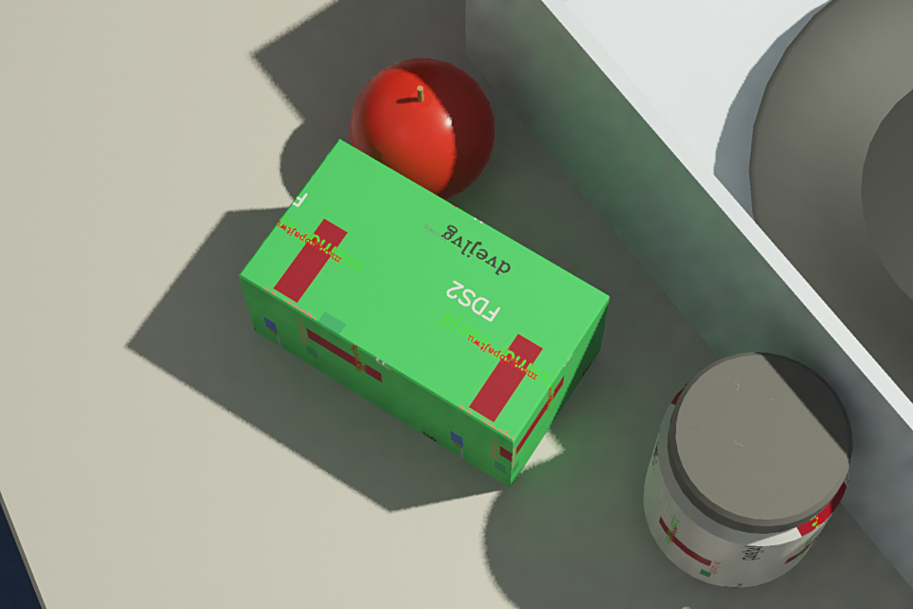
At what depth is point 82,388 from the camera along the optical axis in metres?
0.831

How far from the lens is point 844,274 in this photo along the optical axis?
833 millimetres

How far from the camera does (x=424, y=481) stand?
815 millimetres

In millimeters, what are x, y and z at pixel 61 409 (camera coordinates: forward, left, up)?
(828, 171, -46)

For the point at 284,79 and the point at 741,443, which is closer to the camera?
the point at 741,443

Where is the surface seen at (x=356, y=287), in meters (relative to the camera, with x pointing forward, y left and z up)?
(0.777, 0.041, 0.007)

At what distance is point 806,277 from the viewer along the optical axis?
0.826 meters

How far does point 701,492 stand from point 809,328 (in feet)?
0.246

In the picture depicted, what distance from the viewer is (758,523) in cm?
71.1

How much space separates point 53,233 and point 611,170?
9.95 inches

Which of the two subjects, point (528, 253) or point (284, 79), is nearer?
point (528, 253)

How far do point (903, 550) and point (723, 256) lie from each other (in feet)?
0.469

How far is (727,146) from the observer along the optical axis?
0.868 meters

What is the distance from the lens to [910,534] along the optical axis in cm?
76.0

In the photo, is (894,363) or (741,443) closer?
(741,443)

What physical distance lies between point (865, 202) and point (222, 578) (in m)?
0.328

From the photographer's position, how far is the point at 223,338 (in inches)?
33.04
